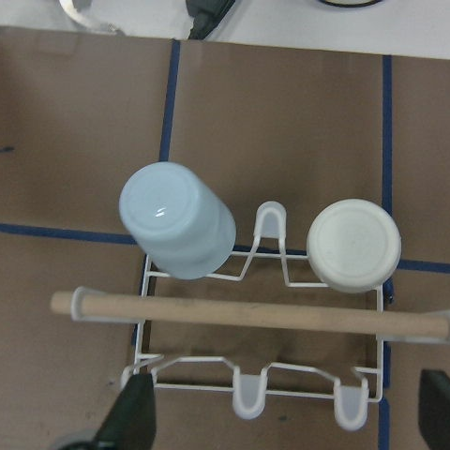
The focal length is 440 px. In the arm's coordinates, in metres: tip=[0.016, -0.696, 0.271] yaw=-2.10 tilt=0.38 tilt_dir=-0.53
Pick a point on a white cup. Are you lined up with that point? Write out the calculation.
White cup: pixel (173, 216)
Going straight down, the gripper lands at: (268, 360)
Offset right in the image ≈ -0.061 m
Offset up in the image ≈ 0.095 m
Image right, in the arm's axes = (cos(yaw), sin(yaw)) = (cos(-2.10), sin(-2.10)) = (-0.505, -0.863)
Image up, in the arm's axes = (-sin(yaw), cos(yaw)) = (0.863, -0.505)
Move = offset right · image right + offset up · image up = -0.061 · (-0.505, -0.863) + 0.095 · (0.863, -0.505) = (0.113, 0.005) m
Target = tip + move = (0.016, -0.696) + (0.113, 0.005) = (0.129, -0.691) m
Distance to move = √(0.113² + 0.005²) = 0.113 m
Lined up (within 0.02 m)? 0.113 ≥ 0.02, so no
